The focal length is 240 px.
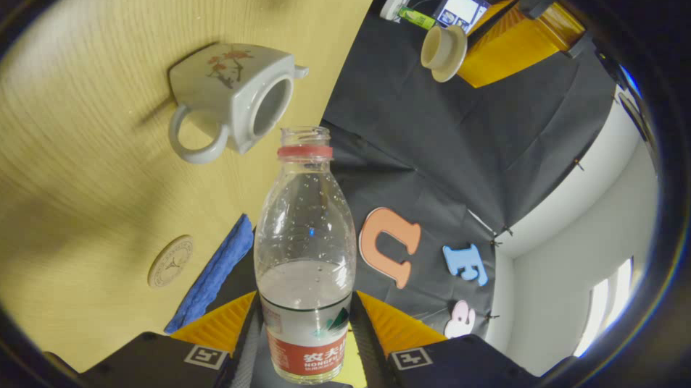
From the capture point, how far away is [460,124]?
3.384 ft

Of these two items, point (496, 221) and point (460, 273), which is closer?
point (460, 273)

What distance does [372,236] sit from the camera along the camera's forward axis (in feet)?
2.953

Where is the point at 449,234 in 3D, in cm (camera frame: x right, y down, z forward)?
(57.7, 24.7, 117.0)

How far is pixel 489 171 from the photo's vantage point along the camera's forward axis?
112.4cm

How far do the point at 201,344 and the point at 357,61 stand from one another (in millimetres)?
1067

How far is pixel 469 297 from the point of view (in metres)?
1.019

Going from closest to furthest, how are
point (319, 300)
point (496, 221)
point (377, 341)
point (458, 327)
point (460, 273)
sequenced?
point (377, 341) < point (319, 300) < point (458, 327) < point (460, 273) < point (496, 221)

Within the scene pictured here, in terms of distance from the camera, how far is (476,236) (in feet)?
4.351

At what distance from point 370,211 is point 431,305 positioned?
1.829 ft

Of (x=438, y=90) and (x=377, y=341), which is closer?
(x=377, y=341)

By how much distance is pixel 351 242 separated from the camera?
0.117 metres

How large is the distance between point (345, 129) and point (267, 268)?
43.65 inches

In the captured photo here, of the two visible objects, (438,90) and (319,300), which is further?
(438,90)

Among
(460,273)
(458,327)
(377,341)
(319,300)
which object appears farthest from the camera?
(460,273)

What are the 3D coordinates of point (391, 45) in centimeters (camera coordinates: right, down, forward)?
(25.0, -77.9, 86.3)

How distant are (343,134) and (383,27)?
673mm

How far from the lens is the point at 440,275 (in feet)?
3.229

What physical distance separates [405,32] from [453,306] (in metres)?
1.515

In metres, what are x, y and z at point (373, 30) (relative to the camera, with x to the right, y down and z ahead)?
(0.174, -0.891, 0.847)

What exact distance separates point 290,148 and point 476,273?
1.426m

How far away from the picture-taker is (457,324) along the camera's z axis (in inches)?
34.68

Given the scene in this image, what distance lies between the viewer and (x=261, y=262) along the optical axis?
106 mm
